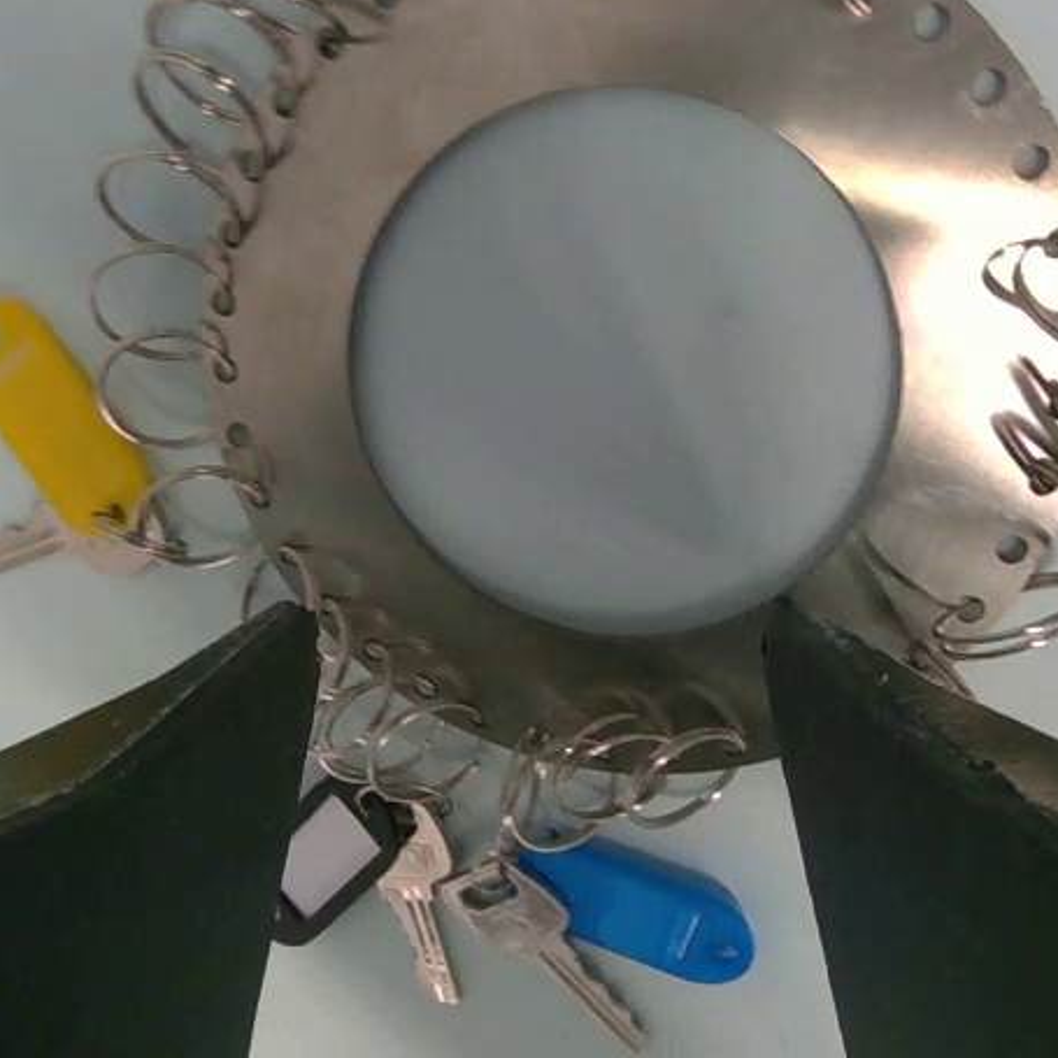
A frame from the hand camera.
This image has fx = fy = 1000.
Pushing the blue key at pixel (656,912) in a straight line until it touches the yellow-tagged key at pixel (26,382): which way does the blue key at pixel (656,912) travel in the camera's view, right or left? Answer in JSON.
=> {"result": "left"}
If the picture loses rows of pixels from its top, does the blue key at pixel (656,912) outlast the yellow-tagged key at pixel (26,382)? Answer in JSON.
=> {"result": "yes"}
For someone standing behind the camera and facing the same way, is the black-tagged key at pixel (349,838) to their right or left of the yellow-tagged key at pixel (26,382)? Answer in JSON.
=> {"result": "right"}
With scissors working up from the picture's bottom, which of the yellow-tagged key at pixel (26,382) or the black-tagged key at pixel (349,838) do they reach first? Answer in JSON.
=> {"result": "the black-tagged key"}
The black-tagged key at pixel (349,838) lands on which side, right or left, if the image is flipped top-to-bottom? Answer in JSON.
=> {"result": "left"}
